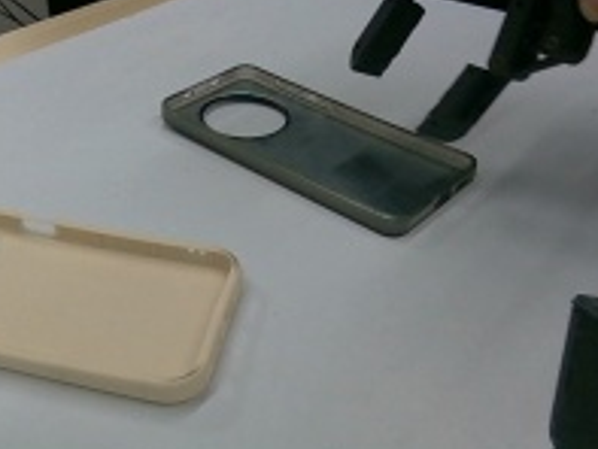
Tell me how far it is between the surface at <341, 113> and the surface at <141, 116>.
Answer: 122 mm
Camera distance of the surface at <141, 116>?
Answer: 404 mm
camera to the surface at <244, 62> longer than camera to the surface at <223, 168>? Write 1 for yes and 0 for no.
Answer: 1
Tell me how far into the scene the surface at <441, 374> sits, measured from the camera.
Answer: 258 mm
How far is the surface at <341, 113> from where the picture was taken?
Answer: 408 mm
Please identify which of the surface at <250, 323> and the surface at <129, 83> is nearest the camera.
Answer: the surface at <250, 323>
